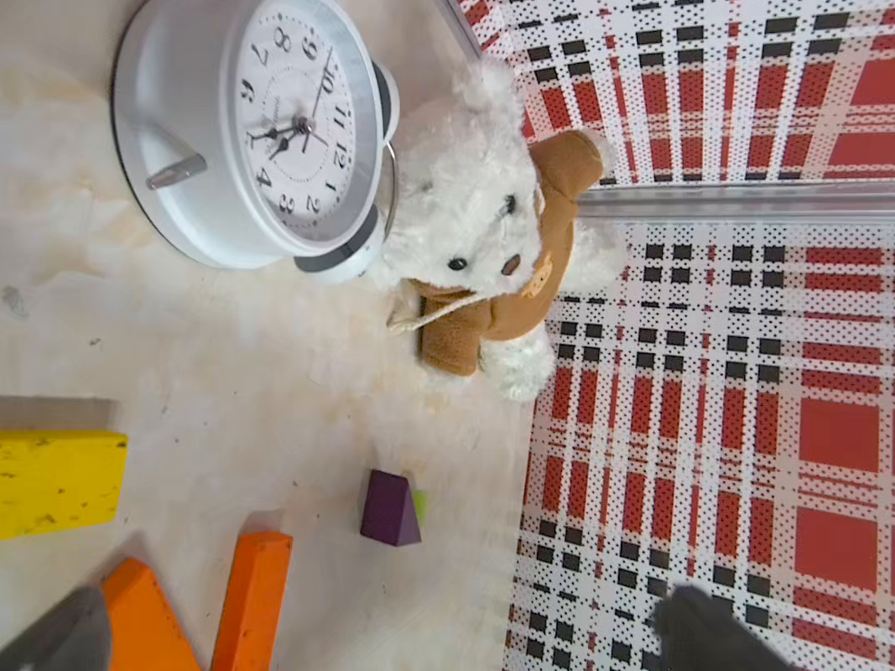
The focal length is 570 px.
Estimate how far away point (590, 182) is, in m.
0.425
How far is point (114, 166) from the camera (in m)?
0.212
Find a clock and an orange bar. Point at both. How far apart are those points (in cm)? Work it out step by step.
Clock: pixel (231, 100), depth ≈ 19.0 cm
Orange bar: pixel (241, 663), depth ≈ 27.4 cm
Difference across the image ≈ 22.8 cm
Depth difference = 27.4 − 19.0 = 8.4 cm
Distance = √(difference across the image² + depth difference²) = √(22.8² + 8.4²) = 24.3 cm
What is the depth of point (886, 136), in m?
0.562
